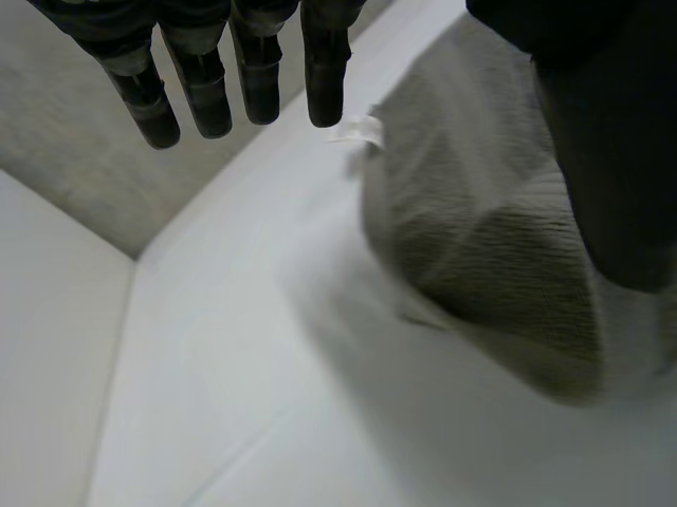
> Between pixel (105,363) and pixel (48,59), what's closest to the camera?
pixel (105,363)
> farther from camera: pixel (542,488) or pixel (240,183)?
pixel (240,183)
> So how far away from us is pixel (221,151) in this picture? [meters] No need to be exact.
~0.67 m
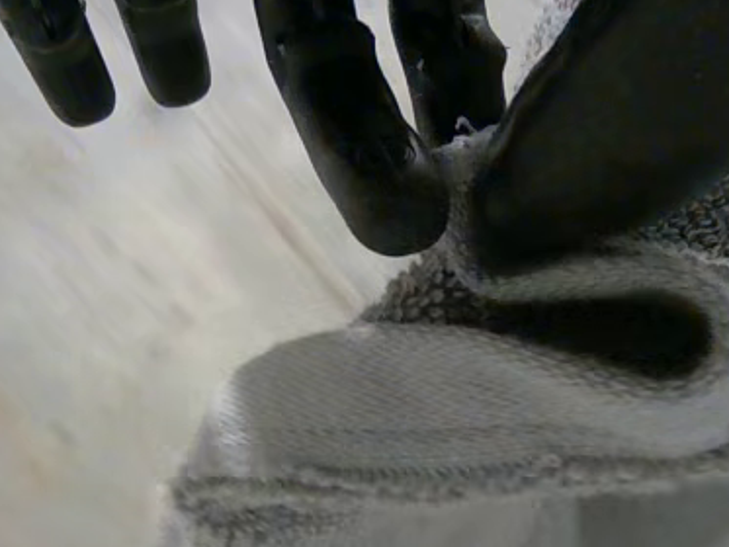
> Between pixel (112,170) and pixel (702,512), what's closest to the camera?
pixel (702,512)
> So how far away from us is pixel (151,258) in this picture? [meters] No need to be exact.
~0.74 m
